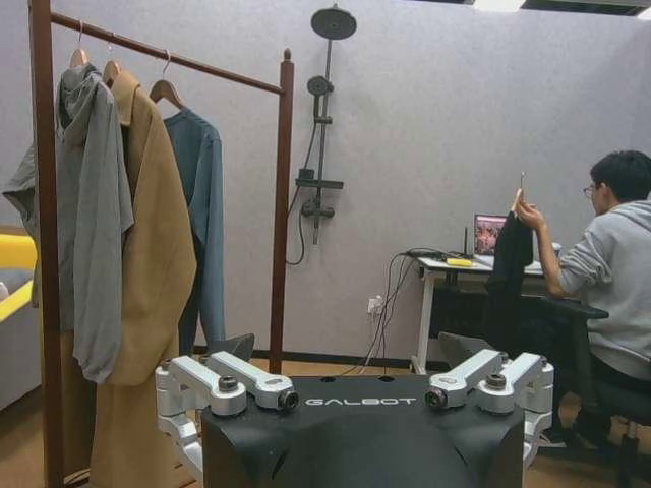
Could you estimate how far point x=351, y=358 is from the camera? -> 251.2 cm.
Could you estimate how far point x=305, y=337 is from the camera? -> 250.2 cm.
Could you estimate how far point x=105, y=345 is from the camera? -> 83.3 cm.
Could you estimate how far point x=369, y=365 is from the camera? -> 250.4 cm.
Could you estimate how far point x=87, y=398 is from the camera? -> 111.8 cm.
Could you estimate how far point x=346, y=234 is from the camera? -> 242.2 cm.
